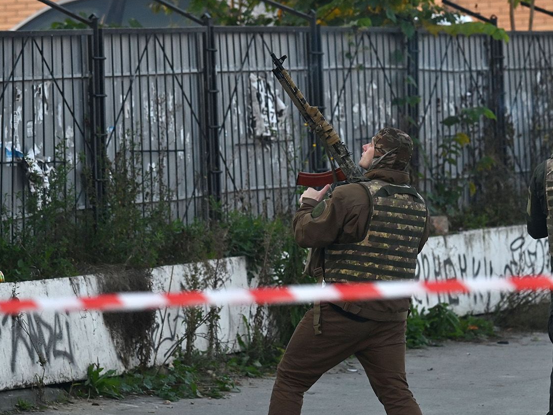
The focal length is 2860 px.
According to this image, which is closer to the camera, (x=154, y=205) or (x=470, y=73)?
(x=154, y=205)

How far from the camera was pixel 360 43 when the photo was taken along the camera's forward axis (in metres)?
25.4

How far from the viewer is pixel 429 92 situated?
2666 cm

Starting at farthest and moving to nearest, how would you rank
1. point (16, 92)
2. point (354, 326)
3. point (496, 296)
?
point (496, 296) > point (16, 92) > point (354, 326)

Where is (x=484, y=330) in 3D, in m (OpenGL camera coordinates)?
(1.81, -1.07, -24.77)

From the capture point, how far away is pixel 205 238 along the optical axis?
69.5 feet

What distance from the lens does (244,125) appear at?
76.3 ft

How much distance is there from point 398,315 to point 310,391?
6104 mm

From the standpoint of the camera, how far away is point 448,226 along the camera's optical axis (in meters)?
25.8

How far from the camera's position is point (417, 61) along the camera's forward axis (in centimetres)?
2634

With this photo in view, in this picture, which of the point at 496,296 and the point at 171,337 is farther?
the point at 496,296

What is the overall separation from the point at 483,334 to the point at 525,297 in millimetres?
1419

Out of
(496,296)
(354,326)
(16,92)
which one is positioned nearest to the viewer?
(354,326)

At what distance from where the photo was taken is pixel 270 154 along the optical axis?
77.7 ft

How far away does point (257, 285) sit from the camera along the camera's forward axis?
2135cm

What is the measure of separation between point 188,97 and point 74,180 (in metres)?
2.20

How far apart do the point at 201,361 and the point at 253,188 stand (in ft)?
11.0

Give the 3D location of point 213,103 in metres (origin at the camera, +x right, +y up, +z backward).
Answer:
(-0.49, 0.82, -22.54)

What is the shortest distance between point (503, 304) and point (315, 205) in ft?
40.5

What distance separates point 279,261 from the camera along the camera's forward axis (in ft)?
71.3

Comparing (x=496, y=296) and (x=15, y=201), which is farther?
(x=496, y=296)

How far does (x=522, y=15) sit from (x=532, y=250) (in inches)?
860

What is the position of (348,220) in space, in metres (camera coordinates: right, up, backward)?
(0.34, -0.06, -13.38)
